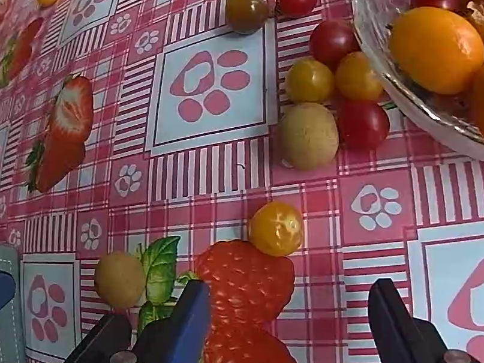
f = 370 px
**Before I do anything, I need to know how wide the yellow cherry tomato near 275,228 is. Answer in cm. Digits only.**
2

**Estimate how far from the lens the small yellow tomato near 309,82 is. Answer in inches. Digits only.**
6

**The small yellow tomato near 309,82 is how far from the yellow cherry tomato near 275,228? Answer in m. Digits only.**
0.06

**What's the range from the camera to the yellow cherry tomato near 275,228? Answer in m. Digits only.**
0.14

